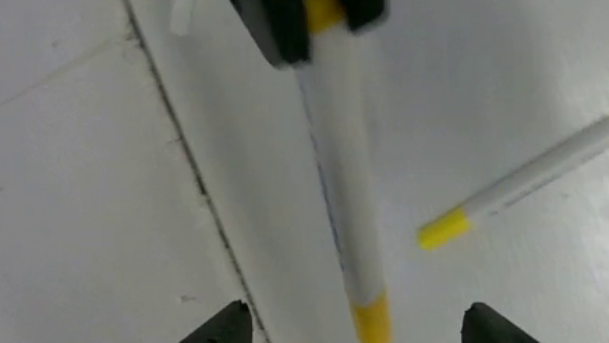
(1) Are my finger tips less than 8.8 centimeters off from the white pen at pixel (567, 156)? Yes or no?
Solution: no
